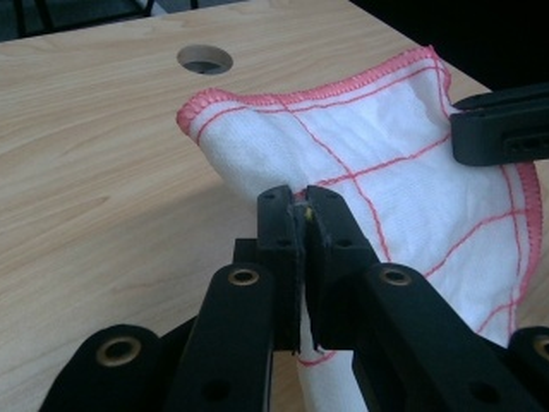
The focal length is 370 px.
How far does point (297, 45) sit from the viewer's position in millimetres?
377

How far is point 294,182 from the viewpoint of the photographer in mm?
105

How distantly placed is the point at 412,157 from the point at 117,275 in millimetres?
154

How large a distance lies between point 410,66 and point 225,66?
8.90 inches

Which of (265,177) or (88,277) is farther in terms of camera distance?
(88,277)

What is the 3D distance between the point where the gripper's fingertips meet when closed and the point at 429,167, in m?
0.080

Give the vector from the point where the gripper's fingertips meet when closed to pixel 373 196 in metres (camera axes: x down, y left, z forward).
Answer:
(-0.010, -0.028, 0.018)

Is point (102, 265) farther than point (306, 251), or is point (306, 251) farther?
point (102, 265)

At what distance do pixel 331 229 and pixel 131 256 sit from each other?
147 mm

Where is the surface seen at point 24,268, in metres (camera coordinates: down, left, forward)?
(0.032, 0.126, 0.182)

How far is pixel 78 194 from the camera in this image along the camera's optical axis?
0.216 meters

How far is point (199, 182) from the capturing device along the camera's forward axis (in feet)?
0.786

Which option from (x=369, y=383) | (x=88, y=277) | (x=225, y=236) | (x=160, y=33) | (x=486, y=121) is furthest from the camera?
(x=160, y=33)

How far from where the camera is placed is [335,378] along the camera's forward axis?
100 millimetres

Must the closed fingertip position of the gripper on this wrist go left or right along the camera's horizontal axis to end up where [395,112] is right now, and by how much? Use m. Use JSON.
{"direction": "right", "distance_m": 0.042}

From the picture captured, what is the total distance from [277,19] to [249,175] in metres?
0.360

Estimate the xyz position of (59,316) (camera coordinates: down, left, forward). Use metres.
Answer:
(0.053, 0.102, 0.172)

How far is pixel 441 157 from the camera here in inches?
6.52

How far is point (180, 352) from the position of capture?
0.065 metres

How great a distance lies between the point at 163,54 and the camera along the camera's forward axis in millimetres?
322

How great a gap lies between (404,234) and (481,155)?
0.192 ft

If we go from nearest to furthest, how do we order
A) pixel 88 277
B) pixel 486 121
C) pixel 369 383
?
pixel 369 383 < pixel 486 121 < pixel 88 277

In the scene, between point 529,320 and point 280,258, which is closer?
point 280,258

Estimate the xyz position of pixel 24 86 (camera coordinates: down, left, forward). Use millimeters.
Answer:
(-87, 183, 264)

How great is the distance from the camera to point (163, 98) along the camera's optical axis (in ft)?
0.934

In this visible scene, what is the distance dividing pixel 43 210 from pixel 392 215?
186 millimetres

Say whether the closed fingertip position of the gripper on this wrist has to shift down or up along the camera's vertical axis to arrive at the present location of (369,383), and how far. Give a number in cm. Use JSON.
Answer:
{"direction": "down", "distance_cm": 2.6}
